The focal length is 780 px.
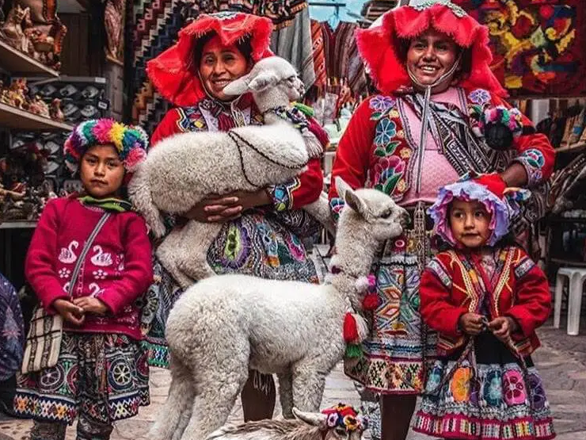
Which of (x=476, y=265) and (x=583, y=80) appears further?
(x=583, y=80)

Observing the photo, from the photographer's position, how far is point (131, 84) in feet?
24.2

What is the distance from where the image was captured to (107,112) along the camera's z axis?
740 centimetres

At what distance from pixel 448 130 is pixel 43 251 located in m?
1.70

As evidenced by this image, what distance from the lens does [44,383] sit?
299cm

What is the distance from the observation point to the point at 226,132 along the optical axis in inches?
119

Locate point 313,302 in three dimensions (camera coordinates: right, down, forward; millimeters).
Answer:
(72, 294, 2780)

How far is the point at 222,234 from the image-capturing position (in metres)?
2.98

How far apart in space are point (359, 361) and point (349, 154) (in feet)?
2.88

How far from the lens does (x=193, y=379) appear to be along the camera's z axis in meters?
2.79

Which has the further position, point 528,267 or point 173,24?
point 173,24

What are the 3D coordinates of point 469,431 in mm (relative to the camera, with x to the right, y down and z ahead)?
(661, 793, 2907)

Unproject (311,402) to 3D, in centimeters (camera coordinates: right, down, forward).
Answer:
(6, 63, 271)

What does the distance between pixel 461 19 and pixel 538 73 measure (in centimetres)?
324

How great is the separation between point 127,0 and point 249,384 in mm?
5319

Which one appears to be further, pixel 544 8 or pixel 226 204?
pixel 544 8

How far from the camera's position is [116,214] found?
10.2ft

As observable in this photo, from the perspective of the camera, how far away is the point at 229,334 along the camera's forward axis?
8.60 ft

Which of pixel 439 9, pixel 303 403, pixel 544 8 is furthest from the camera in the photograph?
pixel 544 8

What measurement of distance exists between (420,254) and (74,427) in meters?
2.45

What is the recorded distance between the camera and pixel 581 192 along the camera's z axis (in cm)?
986

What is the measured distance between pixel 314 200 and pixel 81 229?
93 cm

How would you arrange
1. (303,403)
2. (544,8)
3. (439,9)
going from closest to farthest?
(303,403), (439,9), (544,8)
